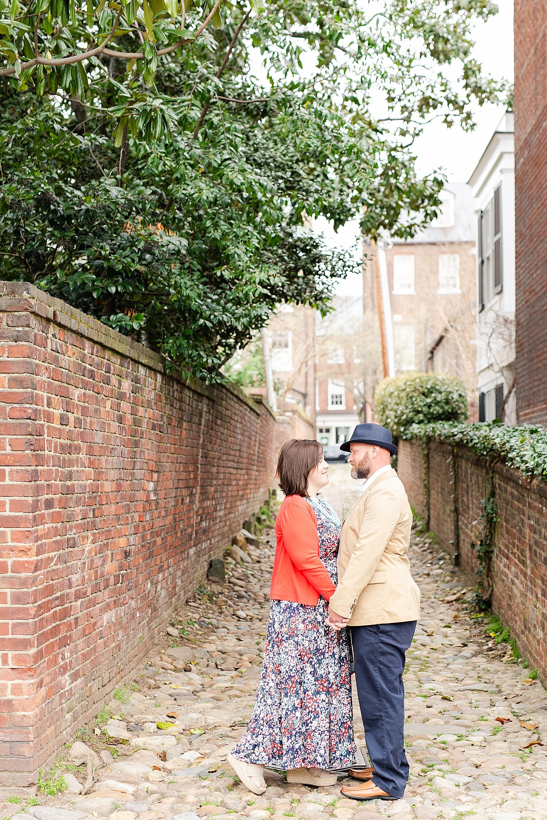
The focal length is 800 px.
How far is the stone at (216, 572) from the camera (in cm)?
996.1
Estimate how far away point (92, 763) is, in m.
4.320
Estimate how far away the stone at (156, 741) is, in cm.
491.0
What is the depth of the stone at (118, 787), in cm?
416.8
